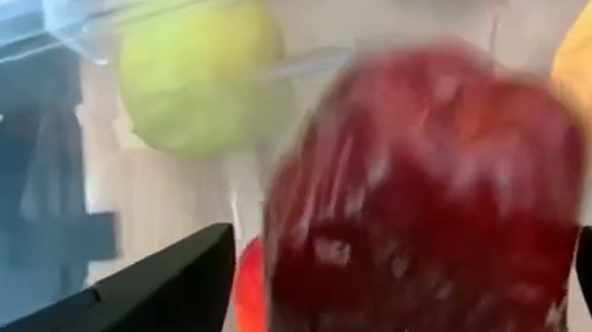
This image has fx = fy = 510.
Prompt: I want to know how far the spot at pixel (388, 27) is from the camera. Answer in cm. Round it. Answer in JSON.
Response: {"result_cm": 25}

Prompt: Is the spot at pixel (306, 90) in excess of 19 centimeters from the lens? Answer in JSON.
Response: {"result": true}

Prompt: Which would the camera see as farther away: the spot at pixel (457, 120) or the spot at pixel (115, 129)? Answer in JSON.
Response: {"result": "spot at pixel (115, 129)"}

Prompt: Estimate depth: the spot at pixel (492, 3). Answer in cm. Round it. Answer in JSON.
Response: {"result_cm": 24}

